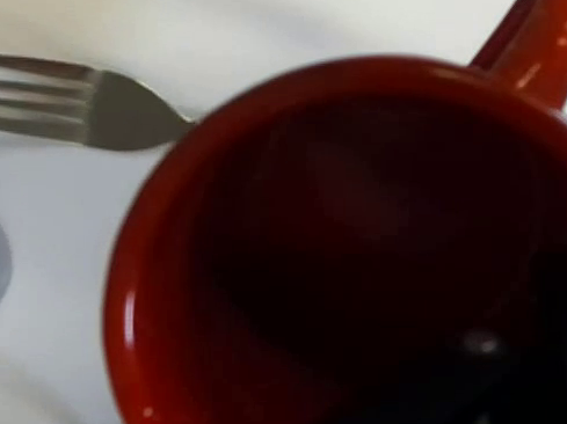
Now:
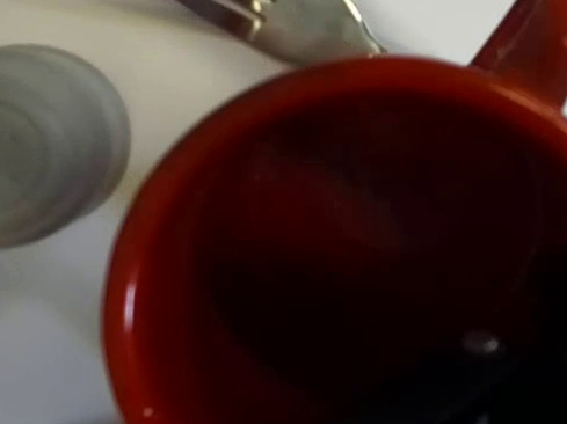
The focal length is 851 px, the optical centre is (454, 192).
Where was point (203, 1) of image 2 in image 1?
[30, 124]
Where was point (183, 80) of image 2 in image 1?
[36, 186]
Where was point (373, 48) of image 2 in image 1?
[188, 121]
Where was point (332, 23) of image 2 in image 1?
[145, 112]
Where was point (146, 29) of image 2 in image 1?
out of view
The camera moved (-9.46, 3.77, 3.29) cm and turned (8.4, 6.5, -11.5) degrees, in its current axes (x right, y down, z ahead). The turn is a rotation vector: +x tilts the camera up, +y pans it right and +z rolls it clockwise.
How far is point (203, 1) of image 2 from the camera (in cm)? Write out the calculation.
In image 1: (30, 124)
Lens distortion: small
Without the rotation = (30, 124) rotated by (-8.4, -6.5, 11.5) degrees = (-82, 150)
Parallax in x = -82 - 203 = -285 px
Pixels from centre = -82 - 454 = -536 px
Depth = (focal length * move right - pixels from centre * move ahead) / parallax = (851 * (-9.46) - (-536) * 3.29) / (-285) = (-8050.46 - (-1763.44)) / (-285) = -6287.02 / (-285) = 22.1 cm
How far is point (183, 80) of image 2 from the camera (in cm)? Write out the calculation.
In image 1: (36, 186)
Lens distortion: small
Without the rotation = (36, 186) rotated by (-8.4, -6.5, 11.5) degrees = (-95, 215)
Parallax in x = -95 - 183 = -278 px
Pixels from centre = -95 - 454 = -549 px
Depth = (focal length * move right - pixels from centre * move ahead) / parallax = (851 * (-9.46) - (-549) * 3.29) / (-278) = (-8050.46 - (-1806.21)) / (-278) = -6244.25 / (-278) = 22.5 cm
